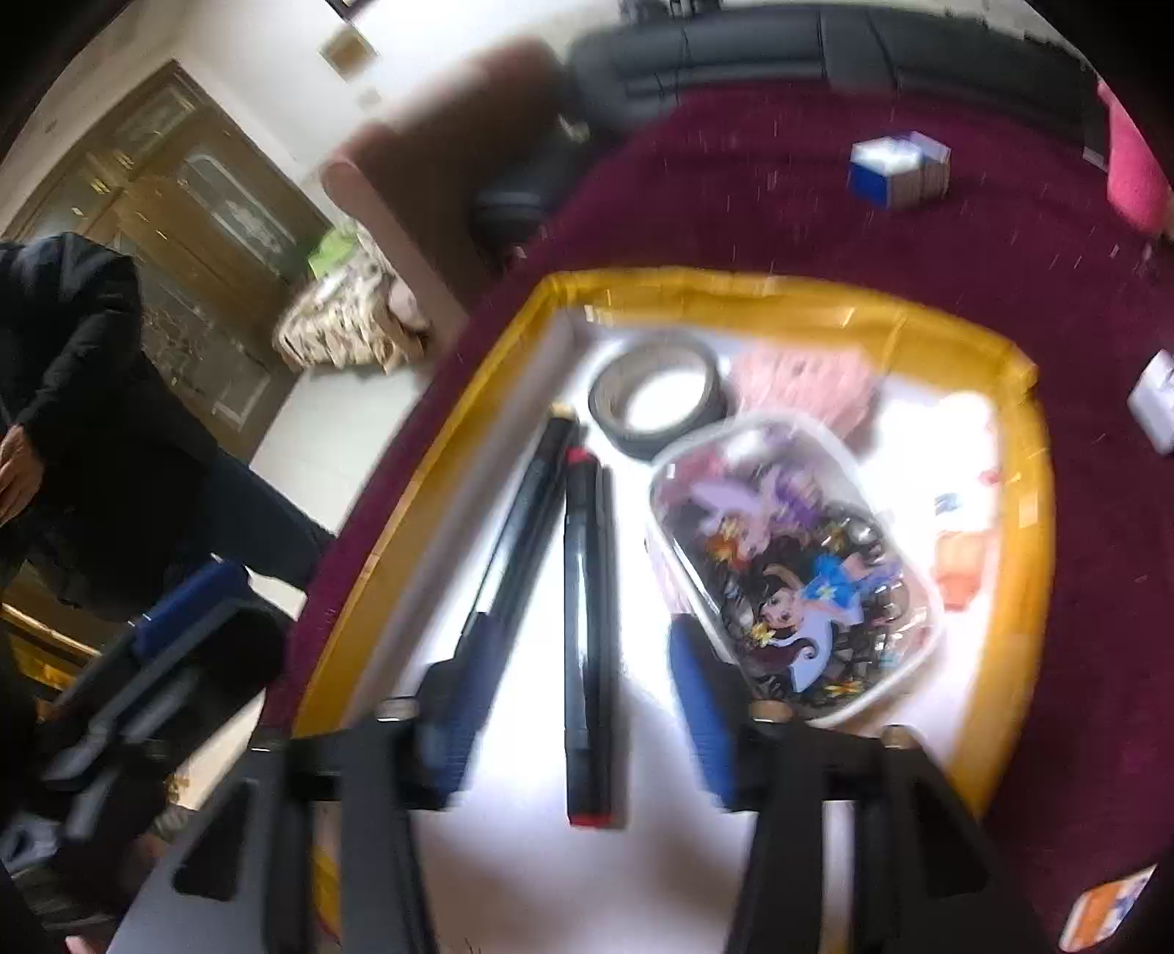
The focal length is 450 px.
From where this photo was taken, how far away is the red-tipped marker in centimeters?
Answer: 15.2 centimeters
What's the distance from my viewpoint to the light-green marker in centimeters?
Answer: no light-green marker in view
